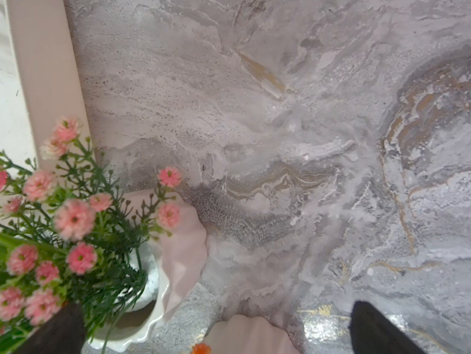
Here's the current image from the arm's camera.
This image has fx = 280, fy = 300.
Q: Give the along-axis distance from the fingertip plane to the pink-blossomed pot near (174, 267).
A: 6.9 centimeters
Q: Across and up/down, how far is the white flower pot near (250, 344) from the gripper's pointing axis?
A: right 2.4 centimeters, then down 10.4 centimeters
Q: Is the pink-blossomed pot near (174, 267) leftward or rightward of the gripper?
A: left
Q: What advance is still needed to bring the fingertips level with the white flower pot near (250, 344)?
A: 5.7 centimeters
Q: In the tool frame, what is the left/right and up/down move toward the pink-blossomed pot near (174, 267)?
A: left 2.5 centimeters, then down 5.0 centimeters
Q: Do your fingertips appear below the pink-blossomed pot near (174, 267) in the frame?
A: yes
